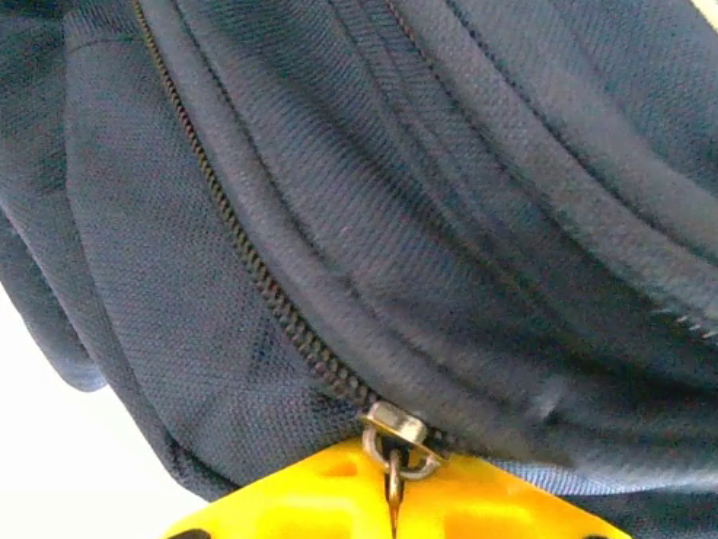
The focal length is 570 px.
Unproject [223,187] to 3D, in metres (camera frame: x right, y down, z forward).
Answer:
(-0.023, -0.014, 0.100)

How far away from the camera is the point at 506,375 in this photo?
0.086m

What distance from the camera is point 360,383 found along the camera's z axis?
0.089m

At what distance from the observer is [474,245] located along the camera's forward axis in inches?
3.55

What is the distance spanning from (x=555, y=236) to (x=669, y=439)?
35 millimetres

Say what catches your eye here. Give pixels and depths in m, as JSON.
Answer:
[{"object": "backpack", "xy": [509, 211], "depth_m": 0.086}]

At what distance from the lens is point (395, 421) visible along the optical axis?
84 millimetres

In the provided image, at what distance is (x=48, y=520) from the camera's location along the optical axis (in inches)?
8.21

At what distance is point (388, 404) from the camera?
86 millimetres

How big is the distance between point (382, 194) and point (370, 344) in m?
0.025

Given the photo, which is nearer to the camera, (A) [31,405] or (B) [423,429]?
(B) [423,429]

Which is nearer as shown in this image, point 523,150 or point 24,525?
point 523,150

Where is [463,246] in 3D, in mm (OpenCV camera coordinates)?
(17, -4, 91)

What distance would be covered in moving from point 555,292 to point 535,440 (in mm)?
23

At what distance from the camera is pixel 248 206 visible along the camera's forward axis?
3.80 inches

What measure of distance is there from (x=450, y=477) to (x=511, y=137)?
0.049 m

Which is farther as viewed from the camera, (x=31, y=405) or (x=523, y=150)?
(x=31, y=405)

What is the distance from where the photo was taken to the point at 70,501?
20.9cm
